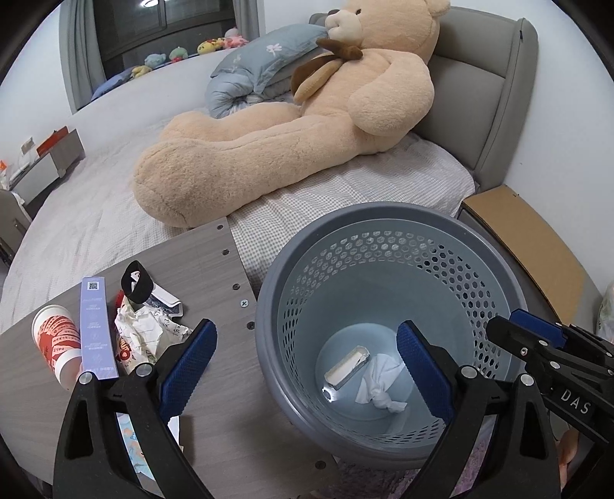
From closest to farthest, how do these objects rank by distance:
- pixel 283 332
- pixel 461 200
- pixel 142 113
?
pixel 283 332 → pixel 461 200 → pixel 142 113

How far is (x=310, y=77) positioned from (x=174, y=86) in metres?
1.197

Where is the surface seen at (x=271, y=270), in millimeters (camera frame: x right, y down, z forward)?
(-33, 11, 210)

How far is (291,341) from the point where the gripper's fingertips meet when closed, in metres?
0.122

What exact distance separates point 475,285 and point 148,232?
603 mm

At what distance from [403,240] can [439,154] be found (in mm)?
569

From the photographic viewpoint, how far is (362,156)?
23.87 inches

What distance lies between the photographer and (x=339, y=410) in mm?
328

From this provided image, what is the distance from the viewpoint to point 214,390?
161 millimetres

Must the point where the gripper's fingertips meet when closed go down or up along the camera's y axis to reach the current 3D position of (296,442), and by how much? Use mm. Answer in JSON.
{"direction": "down", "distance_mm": 102}

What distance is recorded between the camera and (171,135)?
19.35 inches

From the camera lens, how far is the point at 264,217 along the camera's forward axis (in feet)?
1.496

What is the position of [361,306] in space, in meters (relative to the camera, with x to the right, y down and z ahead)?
(0.090, 0.082, 0.381)

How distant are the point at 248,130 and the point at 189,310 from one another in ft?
1.850

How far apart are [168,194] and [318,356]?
1.222 feet

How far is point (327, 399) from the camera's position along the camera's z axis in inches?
13.39

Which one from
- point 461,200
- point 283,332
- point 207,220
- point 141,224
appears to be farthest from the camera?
point 461,200

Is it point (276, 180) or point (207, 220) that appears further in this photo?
point (276, 180)

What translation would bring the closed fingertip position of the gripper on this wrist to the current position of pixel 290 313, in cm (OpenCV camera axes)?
(-1.8, 2.3, 10.8)

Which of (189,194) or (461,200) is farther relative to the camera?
(461,200)

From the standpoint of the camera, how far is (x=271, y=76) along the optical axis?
72.4 cm

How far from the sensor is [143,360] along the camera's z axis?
12.5 cm

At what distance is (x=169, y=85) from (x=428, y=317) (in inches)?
70.81

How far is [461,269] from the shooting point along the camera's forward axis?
248mm

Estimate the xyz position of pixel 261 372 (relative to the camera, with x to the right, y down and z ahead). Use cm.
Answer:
(-3.8, 9.4, 17.2)

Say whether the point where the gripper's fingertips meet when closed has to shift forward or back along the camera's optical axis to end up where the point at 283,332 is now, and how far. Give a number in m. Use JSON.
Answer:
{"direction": "forward", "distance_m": 0.078}

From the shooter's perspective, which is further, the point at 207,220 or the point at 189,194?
the point at 207,220
